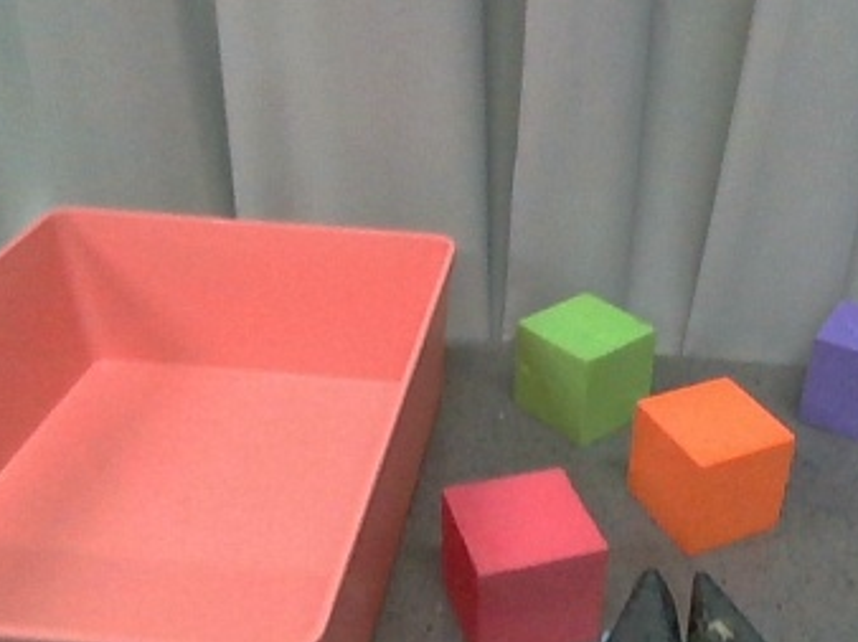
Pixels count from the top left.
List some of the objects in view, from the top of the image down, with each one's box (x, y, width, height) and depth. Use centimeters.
1. green cube: [513, 292, 142, 152], 57.8 cm
2. orange cube: [627, 378, 168, 175], 49.7 cm

